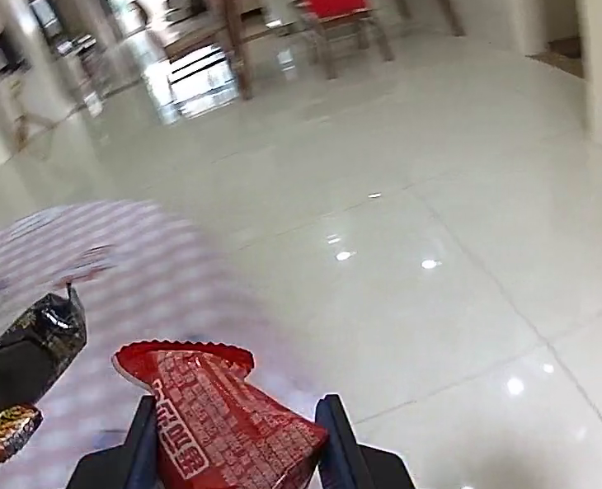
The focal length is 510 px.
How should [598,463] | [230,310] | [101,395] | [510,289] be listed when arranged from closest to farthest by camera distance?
1. [101,395]
2. [230,310]
3. [598,463]
4. [510,289]

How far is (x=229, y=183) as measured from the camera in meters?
2.028

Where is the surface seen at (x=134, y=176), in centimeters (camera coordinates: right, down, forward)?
(-80.7, -34.1, 240.2)

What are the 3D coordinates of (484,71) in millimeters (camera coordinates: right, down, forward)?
(928, -866, 2336)

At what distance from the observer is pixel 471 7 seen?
2.656 metres

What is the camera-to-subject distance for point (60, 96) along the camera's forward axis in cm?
400.1

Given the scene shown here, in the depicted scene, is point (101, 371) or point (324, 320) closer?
point (101, 371)

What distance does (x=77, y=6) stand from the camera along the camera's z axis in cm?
440.3

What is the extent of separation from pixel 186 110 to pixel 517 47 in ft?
6.520

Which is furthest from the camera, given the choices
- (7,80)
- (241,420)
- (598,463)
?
(7,80)

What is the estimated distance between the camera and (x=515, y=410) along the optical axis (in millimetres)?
902

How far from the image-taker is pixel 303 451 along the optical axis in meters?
0.101

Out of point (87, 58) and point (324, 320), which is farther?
point (87, 58)

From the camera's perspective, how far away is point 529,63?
230.2cm

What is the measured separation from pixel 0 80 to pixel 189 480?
4541mm

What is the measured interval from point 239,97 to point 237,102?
0.094 meters

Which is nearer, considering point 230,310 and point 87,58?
point 230,310

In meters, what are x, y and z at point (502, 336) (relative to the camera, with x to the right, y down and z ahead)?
(0.452, 0.194, 1.062)

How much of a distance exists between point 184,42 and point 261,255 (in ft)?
6.249

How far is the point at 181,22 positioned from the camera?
4.597 m

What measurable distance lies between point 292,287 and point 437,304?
408 mm

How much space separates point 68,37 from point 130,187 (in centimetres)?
309.0

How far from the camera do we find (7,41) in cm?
350.5
